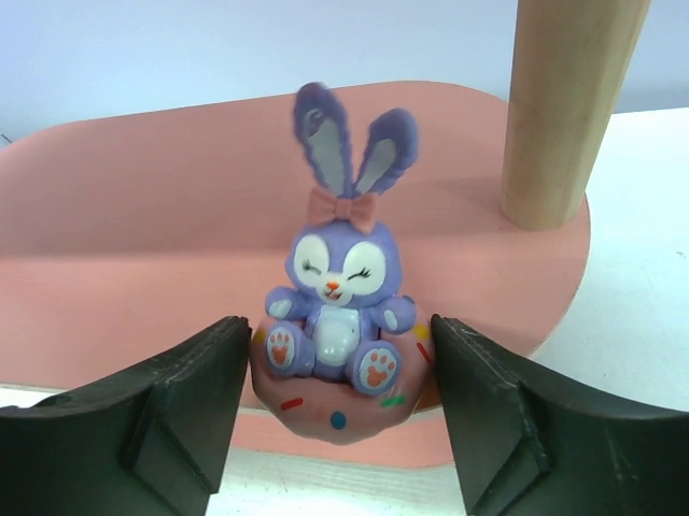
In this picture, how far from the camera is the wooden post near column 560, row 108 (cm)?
12.3
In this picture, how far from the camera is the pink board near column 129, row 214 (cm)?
22.5
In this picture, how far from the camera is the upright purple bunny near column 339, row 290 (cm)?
12.4
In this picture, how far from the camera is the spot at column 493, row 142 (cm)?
19.4
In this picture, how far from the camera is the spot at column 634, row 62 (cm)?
40.8
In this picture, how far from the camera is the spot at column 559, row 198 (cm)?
15.2
